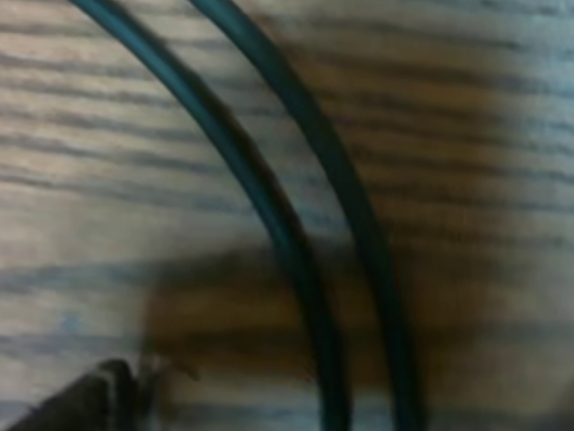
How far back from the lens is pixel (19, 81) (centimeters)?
around 10.8 cm
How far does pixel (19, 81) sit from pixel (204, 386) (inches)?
around 2.2 in
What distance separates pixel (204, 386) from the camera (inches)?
around 4.3 in
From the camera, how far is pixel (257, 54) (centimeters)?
around 9.7 cm
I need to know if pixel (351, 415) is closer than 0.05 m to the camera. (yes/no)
no
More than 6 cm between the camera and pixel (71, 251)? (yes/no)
yes
